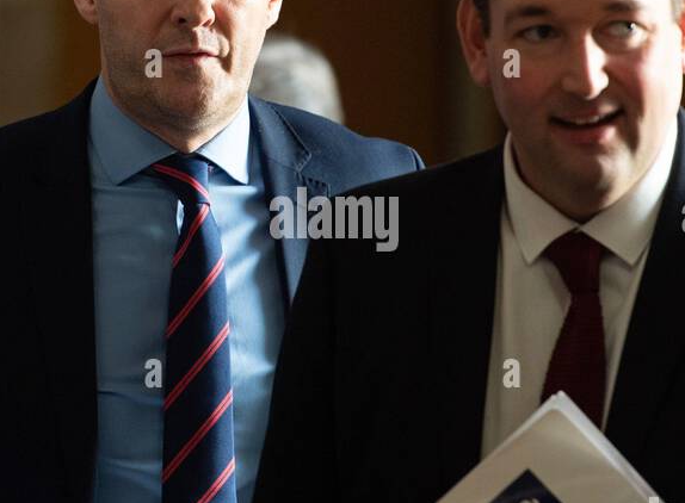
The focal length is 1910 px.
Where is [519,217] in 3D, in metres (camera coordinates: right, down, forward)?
(0.14, -0.03, 1.52)

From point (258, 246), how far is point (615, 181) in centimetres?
44

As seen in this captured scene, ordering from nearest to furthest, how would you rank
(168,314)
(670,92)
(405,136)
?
(670,92), (168,314), (405,136)

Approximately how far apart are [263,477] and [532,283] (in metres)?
0.26

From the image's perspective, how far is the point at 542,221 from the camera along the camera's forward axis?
151cm

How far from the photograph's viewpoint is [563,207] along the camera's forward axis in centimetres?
151

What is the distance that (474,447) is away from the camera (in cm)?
145

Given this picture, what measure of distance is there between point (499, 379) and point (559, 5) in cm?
29

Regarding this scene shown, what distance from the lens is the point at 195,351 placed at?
5.55 ft

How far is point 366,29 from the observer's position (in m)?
6.05

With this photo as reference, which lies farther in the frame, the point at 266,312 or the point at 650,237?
the point at 266,312

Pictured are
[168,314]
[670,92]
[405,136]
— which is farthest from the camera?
[405,136]

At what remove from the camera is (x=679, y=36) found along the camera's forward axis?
1.47 m

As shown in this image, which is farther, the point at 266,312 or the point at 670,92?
the point at 266,312

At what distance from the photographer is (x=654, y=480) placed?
1395 millimetres

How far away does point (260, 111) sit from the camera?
6.13 ft

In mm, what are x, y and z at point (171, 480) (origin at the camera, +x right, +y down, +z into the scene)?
(-150, 202, 1671)

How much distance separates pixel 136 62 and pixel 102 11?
7cm

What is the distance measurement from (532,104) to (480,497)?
31 cm

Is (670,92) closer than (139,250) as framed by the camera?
Yes

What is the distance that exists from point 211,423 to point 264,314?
0.48ft

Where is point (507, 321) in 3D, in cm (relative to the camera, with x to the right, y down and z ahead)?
(13, 6, 150)

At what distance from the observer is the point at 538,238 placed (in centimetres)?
151
